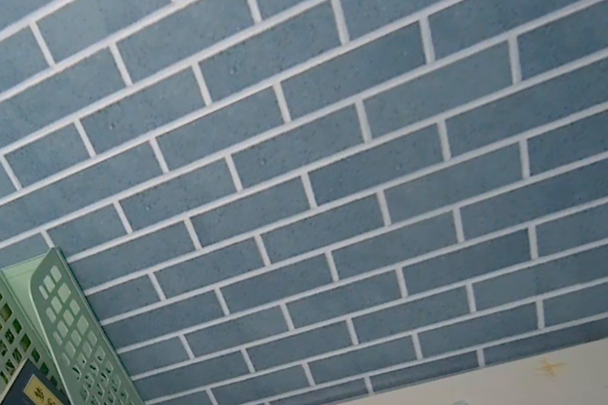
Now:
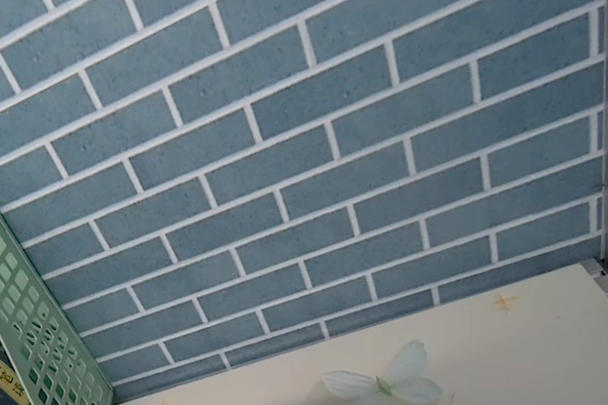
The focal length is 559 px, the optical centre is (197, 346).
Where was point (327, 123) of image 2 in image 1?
[379, 192]
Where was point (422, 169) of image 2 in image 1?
[470, 237]
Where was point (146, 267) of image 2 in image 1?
[198, 318]
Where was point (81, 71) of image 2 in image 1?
[152, 139]
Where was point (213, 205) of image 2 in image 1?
[266, 263]
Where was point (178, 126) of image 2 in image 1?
[238, 190]
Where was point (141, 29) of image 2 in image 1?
[209, 104]
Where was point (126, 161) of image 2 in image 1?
[187, 220]
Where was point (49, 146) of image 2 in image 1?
[117, 204]
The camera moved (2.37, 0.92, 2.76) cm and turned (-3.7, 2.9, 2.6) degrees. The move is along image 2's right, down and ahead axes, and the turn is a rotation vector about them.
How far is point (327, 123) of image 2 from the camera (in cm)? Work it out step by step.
In image 1: (379, 192)
Lens distortion: small, but non-square pixels can throw off triangulation
Depth by eye ≈ 51.7 cm
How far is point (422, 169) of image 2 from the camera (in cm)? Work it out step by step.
In image 1: (470, 237)
Lens distortion: small, but non-square pixels can throw off triangulation
Depth by eye ≈ 53.9 cm
